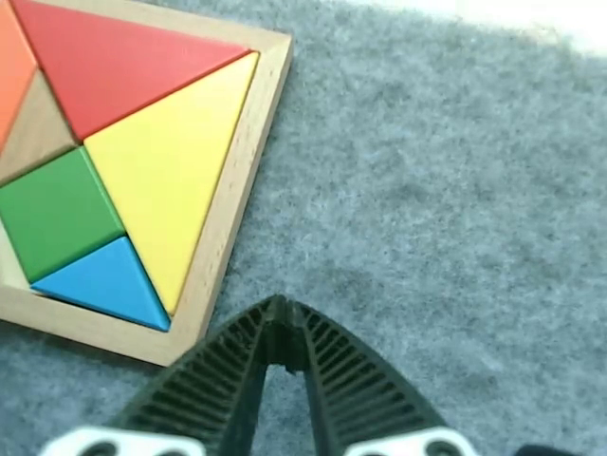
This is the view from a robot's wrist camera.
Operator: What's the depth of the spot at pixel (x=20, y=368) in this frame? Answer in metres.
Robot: 0.135 metres
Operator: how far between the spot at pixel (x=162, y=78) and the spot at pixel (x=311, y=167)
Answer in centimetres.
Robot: 5.9 centimetres
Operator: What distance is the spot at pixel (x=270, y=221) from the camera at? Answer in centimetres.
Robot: 14.4 centimetres
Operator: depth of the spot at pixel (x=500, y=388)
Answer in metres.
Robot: 0.133 metres
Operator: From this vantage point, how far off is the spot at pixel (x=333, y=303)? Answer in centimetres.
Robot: 13.8 centimetres
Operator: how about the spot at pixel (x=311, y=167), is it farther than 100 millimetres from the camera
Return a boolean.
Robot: true
